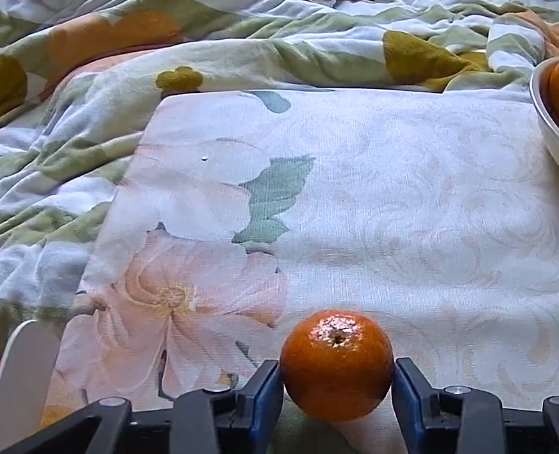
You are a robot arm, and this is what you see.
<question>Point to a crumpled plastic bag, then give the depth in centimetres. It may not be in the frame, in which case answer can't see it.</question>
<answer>can't see it</answer>
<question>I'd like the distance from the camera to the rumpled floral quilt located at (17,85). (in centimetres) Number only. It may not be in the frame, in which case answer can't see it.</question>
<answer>69.9</answer>
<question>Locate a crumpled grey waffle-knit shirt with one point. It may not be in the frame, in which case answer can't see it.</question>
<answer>can't see it</answer>
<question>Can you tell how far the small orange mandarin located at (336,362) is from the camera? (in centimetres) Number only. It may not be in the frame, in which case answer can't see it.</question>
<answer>12.0</answer>
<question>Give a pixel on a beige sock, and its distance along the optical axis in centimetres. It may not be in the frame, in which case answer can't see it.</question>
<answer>can't see it</answer>
